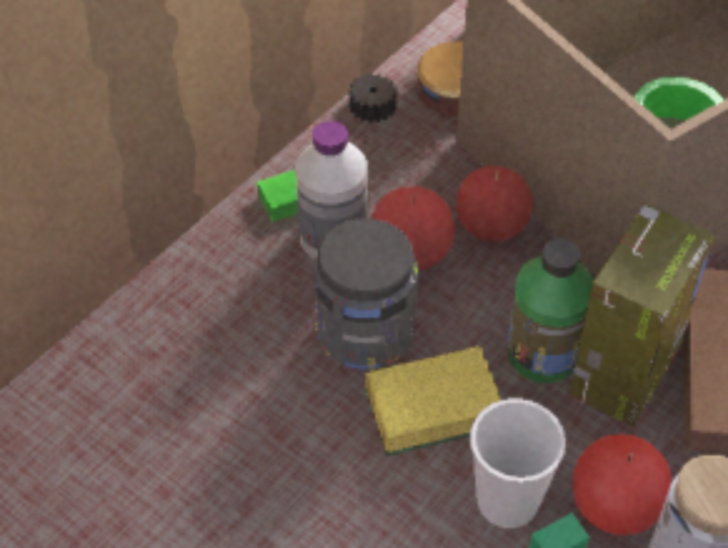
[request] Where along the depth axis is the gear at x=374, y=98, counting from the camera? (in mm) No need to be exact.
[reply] 1317 mm
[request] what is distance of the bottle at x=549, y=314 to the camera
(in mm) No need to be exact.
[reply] 1056 mm
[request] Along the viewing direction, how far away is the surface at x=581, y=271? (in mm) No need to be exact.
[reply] 1060 mm
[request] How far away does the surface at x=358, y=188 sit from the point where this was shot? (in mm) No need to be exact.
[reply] 1152 mm
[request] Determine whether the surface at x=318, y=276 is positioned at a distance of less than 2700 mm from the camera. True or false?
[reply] true
